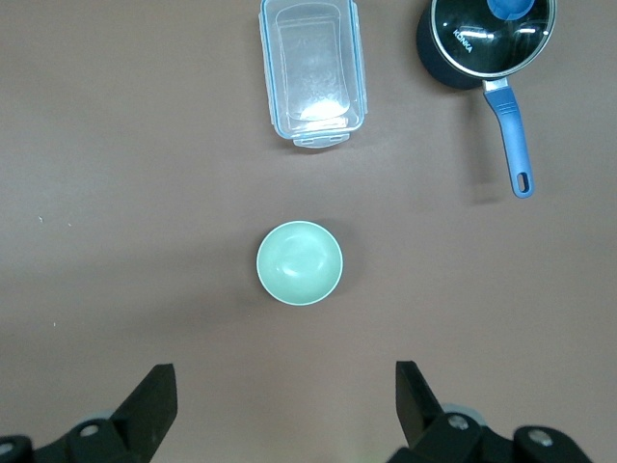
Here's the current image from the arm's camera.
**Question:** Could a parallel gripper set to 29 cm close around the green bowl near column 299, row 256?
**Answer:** Yes.

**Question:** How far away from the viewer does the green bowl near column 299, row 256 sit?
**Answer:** 62.5 cm.

